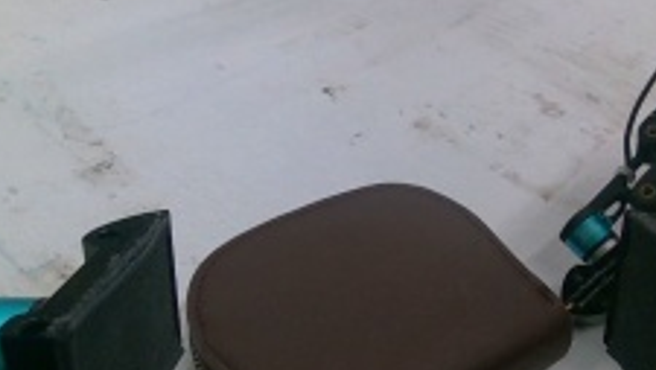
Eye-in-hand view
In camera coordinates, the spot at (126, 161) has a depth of 27 cm.
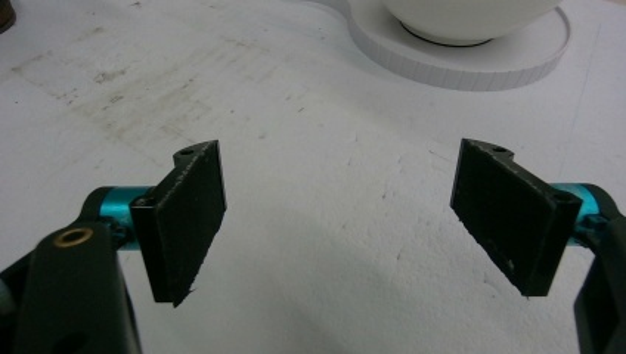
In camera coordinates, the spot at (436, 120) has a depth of 20 cm.
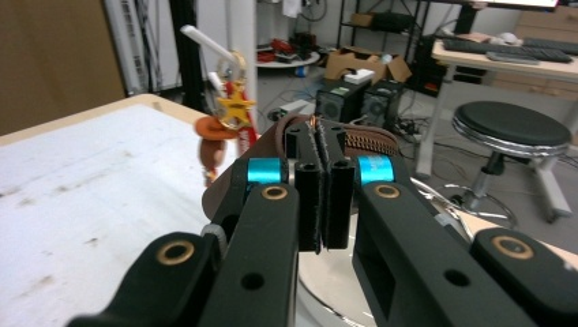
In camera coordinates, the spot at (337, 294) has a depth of 25 cm.
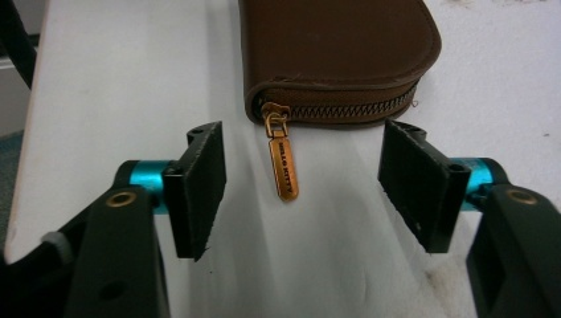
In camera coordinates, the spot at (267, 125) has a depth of 11 cm.
